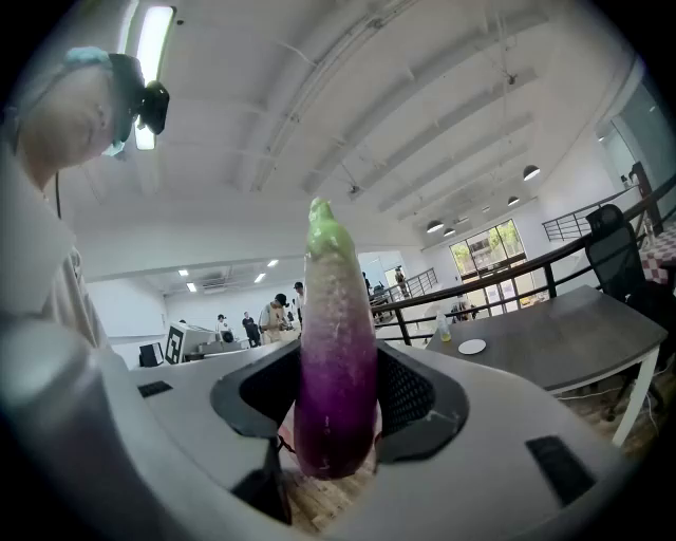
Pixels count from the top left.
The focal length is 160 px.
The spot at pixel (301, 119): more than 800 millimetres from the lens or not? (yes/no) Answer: yes
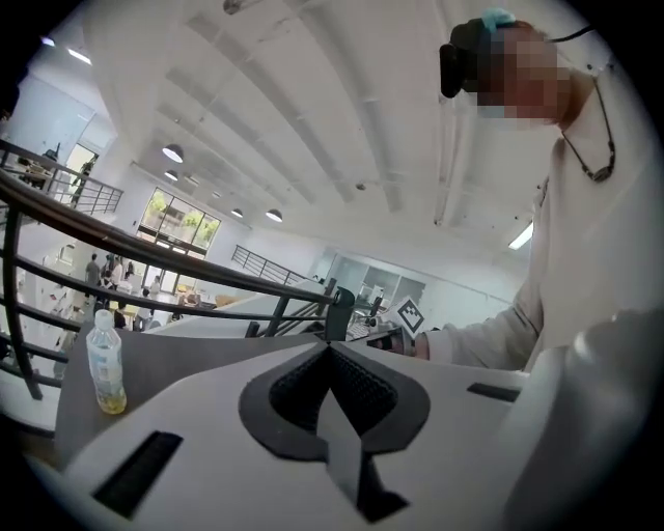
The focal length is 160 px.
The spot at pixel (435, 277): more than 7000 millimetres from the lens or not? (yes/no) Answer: no
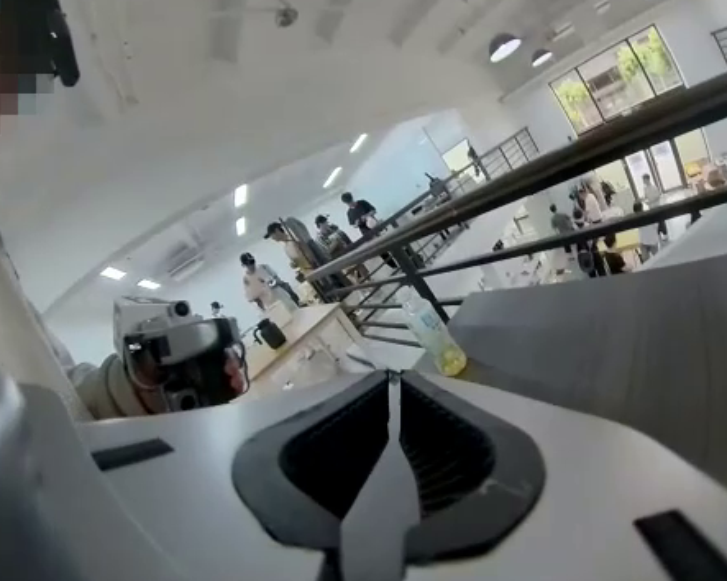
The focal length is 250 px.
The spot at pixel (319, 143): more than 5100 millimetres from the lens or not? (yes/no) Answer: no
